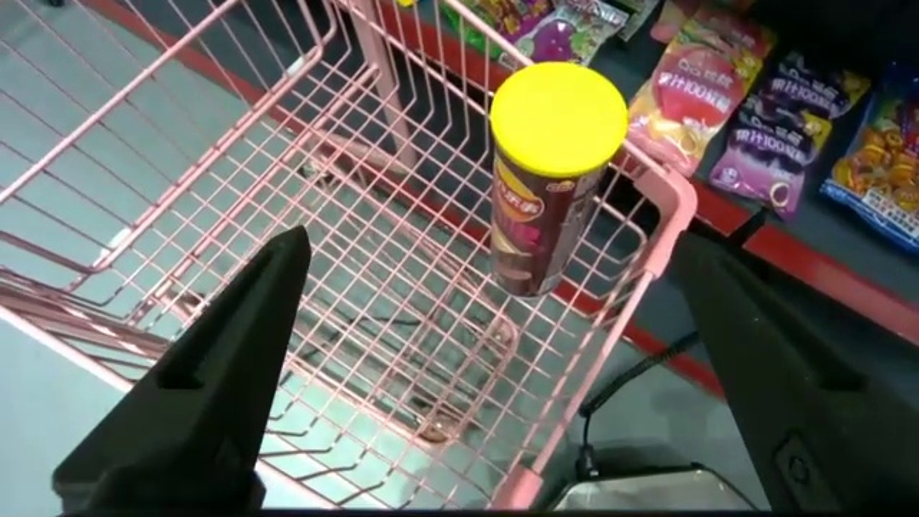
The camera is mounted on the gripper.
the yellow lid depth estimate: 23.6 centimetres.
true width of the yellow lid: 6.8 centimetres.
